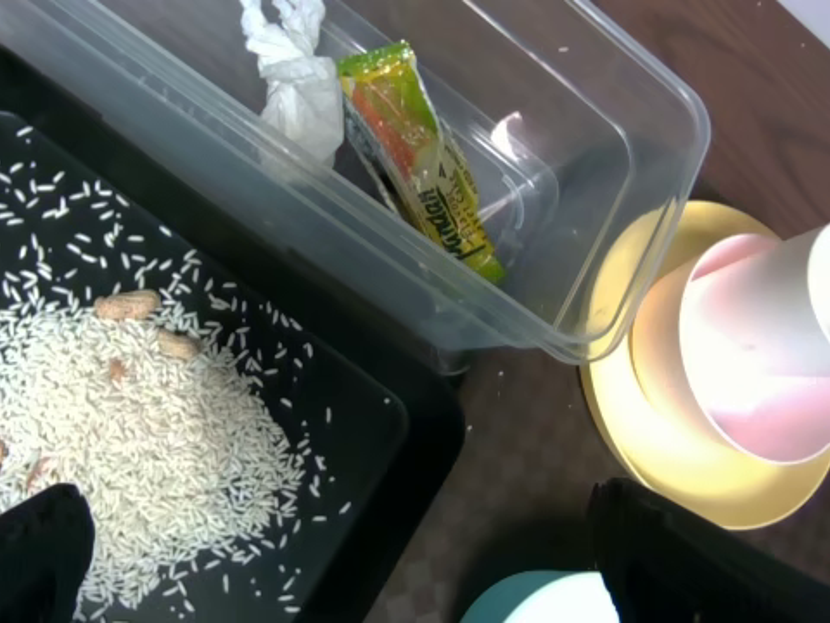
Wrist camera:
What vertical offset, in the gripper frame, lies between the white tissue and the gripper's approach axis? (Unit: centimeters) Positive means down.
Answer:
-4.2
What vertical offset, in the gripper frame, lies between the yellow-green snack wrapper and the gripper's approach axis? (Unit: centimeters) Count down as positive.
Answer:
-2.8
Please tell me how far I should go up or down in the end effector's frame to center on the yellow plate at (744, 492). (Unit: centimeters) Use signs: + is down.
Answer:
+15.7
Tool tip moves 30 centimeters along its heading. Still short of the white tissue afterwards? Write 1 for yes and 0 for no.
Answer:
0
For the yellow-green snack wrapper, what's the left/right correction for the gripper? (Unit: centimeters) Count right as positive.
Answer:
+3.1
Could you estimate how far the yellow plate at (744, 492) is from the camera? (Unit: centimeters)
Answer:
31.4
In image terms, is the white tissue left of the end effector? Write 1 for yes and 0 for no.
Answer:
1
